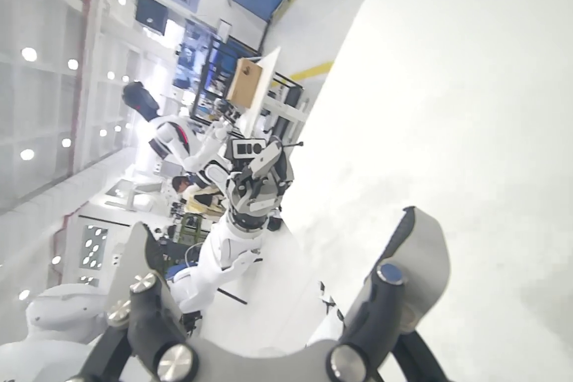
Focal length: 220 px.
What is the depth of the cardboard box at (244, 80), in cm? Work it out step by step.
Real size ≈ 33.4 cm
Edges: (237, 106), (251, 61)
Size in pixels = √((251 - 237)² + (106 - 61)²) = 47 px
Distance = focal length · real size / size in pixels = 220 · 33.4 / 47 = 156.3 cm
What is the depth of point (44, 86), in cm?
334.9
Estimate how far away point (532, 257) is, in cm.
19.0
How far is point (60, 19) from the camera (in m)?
3.265
